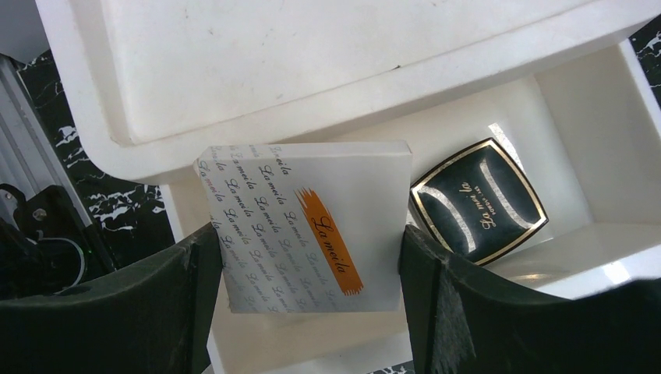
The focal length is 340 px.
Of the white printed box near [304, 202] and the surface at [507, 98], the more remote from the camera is the surface at [507, 98].
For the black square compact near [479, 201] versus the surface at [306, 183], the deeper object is the black square compact near [479, 201].
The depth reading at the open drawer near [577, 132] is 20cm.
